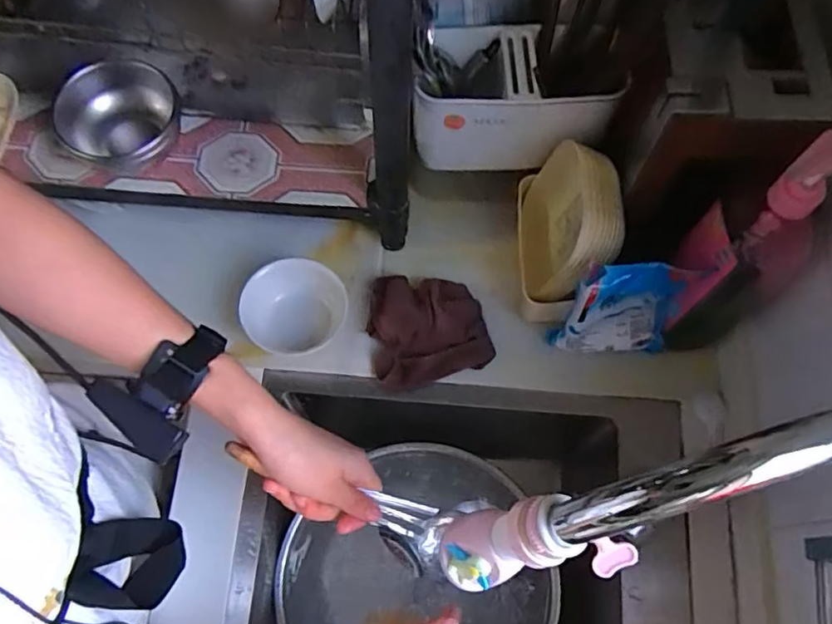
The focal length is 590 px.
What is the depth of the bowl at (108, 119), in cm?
60.2
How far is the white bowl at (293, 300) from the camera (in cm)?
63.7
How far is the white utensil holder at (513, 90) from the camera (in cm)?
60.5
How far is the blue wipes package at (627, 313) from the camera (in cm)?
59.0
